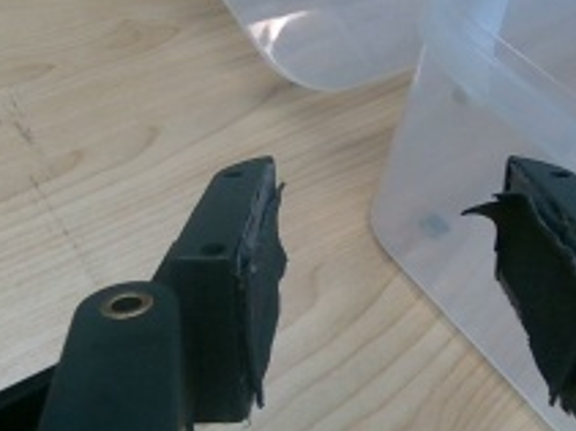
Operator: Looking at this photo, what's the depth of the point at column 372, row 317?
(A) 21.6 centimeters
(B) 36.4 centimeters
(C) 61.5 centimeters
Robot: (A)
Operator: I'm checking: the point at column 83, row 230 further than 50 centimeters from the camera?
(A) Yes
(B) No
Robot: (B)
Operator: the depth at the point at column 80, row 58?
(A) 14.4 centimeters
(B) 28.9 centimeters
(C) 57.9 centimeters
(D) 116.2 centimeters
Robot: (B)
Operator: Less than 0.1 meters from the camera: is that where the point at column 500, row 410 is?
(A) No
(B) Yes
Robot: (A)
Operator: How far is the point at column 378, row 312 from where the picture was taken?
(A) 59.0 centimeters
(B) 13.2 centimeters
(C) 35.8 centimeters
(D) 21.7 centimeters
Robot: (D)
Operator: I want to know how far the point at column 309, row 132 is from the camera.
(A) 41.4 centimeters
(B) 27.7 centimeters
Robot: (B)
